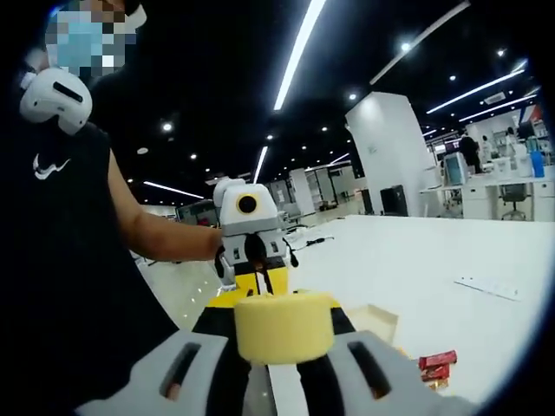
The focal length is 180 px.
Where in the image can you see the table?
(434, 260)

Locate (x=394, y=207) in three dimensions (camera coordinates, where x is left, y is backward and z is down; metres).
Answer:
(-1.914, -2.480, -0.049)

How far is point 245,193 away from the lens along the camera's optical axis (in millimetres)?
229

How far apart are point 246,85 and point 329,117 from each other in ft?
6.826

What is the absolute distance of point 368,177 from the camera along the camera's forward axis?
3.194 metres

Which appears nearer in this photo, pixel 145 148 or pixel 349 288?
pixel 349 288

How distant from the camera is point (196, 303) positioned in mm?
2468

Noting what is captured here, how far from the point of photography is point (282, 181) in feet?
18.298

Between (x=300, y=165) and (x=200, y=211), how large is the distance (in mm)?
3359

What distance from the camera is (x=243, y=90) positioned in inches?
89.41

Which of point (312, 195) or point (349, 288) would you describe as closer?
point (349, 288)

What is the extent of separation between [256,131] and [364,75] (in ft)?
7.968

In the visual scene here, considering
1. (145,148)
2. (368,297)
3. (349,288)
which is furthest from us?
(145,148)

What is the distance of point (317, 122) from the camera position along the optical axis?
143.61 inches

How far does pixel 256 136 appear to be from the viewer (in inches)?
149.62

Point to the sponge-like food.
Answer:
(284, 326)

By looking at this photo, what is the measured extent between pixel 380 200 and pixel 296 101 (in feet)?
7.739

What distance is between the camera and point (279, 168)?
537.8 centimetres

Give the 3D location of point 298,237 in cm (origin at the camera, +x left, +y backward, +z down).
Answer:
(-21.5, -159.5, 23.3)
